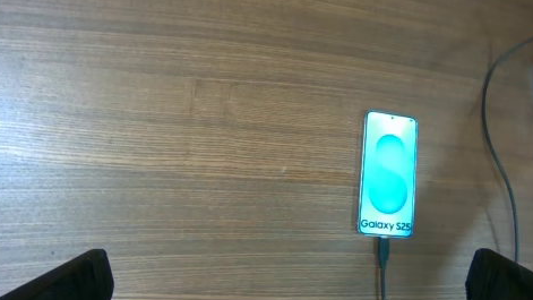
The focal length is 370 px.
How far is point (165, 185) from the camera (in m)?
0.376
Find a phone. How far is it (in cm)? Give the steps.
Pixel: (386, 215)
Opposite edges: (384, 236), (391, 115)
Size in pixels = sqrt((391 - 384)^2 + (236 - 115)^2) = 121 px
Real size: about 14.4 cm
Depth = focal length * real size / size in pixels = 370 * 14.4 / 121 = 44.0 cm
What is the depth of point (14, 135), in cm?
34.6
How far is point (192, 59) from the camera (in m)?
0.402
